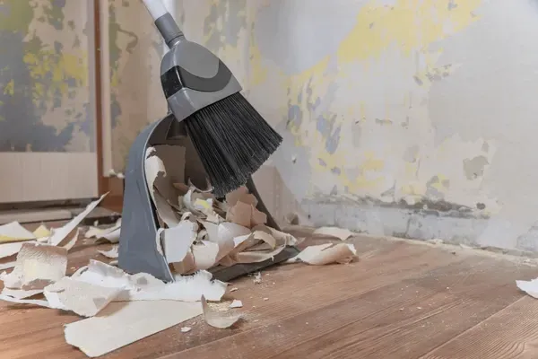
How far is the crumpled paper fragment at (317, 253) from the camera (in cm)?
79.6
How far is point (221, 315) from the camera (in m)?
0.518
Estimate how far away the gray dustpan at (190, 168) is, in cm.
69.0
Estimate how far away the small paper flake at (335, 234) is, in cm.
104.1
